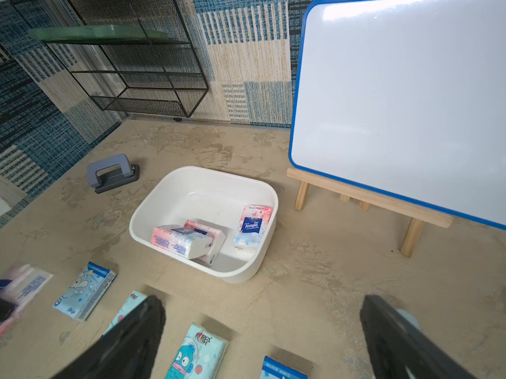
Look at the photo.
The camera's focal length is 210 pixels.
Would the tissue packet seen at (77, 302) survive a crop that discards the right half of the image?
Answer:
yes
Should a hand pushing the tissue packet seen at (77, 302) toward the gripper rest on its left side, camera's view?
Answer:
yes
